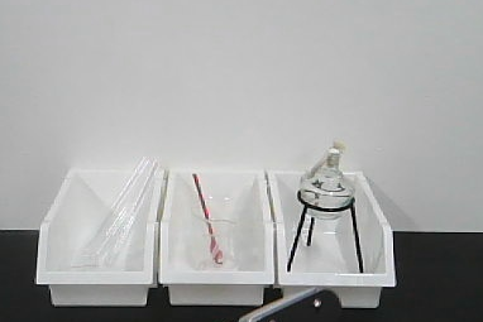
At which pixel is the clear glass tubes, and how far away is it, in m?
(125, 216), 1.003 m
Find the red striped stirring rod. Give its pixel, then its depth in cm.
(218, 254), 96.0 cm
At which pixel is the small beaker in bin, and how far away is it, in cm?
(202, 256), 96.9 cm
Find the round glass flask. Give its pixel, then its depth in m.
(324, 187), 0.898 m
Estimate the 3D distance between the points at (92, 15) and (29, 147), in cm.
23.5
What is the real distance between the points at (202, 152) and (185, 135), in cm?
4.0
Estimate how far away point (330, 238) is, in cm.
102.7
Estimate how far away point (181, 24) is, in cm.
91.6
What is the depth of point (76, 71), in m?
0.938
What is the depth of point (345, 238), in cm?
102.0
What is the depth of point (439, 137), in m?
0.991
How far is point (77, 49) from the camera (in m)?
0.928
